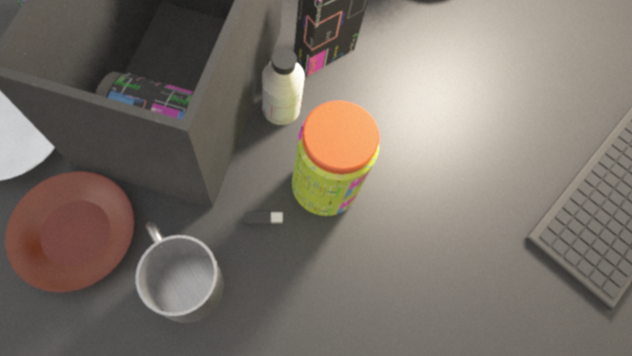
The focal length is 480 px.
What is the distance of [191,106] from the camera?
16.80 inches

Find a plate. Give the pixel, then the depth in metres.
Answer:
(69, 232), 0.587 metres

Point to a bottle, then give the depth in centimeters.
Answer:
[282,88], 59.4 centimeters

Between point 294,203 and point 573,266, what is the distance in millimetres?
367

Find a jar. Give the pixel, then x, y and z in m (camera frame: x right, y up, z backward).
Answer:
(333, 157), at (0.018, 0.021, -0.495)

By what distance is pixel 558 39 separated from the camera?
2.560 ft

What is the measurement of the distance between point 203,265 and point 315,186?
17.7cm

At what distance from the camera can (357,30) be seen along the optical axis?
68.6cm

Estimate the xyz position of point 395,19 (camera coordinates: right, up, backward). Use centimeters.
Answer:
(12.6, 25.3, -76.5)

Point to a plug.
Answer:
(261, 218)

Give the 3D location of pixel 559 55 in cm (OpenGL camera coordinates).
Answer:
(38.3, 19.3, -76.9)

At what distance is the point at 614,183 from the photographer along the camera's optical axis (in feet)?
2.209

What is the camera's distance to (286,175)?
648 millimetres

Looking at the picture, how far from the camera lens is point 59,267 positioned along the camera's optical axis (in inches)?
22.36

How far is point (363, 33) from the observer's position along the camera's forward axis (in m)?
0.749

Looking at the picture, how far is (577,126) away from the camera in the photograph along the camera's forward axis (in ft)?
2.370
